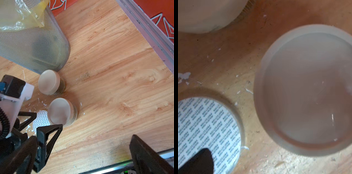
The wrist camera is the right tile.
Question: Pixel column 221, row 132 from pixel column 195, row 95, distance? Give it in m. Leave out the unit.
Answer: 0.044

Question: Pixel column 246, row 81 and pixel column 283, row 123: which one is nearer to the camera?
Answer: pixel column 283, row 123

Question: What is the distance between the camera and the round cream lid at pixel column 314, row 89? Give it in m. Leave out the unit.
Answer: 0.126

Question: camera to pixel column 225, row 89 distance pls
Give it in m. Leave out the unit.
Answer: 0.207

